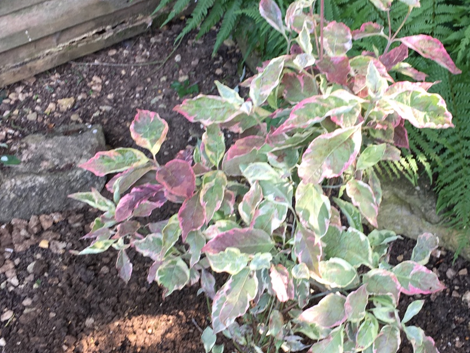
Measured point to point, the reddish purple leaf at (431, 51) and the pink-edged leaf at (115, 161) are 13 inches apart.
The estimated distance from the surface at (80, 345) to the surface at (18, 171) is 14 inches.
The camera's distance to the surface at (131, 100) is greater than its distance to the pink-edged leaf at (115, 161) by 29 inches.
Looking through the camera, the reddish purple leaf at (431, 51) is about 32 inches away.
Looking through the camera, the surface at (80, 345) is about 46 inches away.
